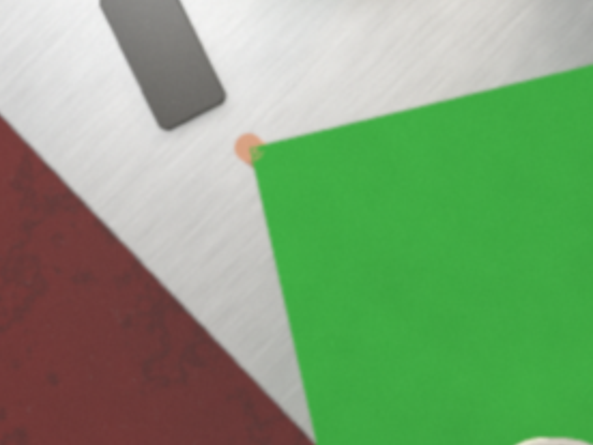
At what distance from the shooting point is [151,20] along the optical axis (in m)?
1.140

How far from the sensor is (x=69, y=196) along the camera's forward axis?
5.849ft

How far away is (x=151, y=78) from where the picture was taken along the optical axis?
3.724ft

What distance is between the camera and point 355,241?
543 mm

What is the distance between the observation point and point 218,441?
67.67 inches

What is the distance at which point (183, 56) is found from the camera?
1.132 metres
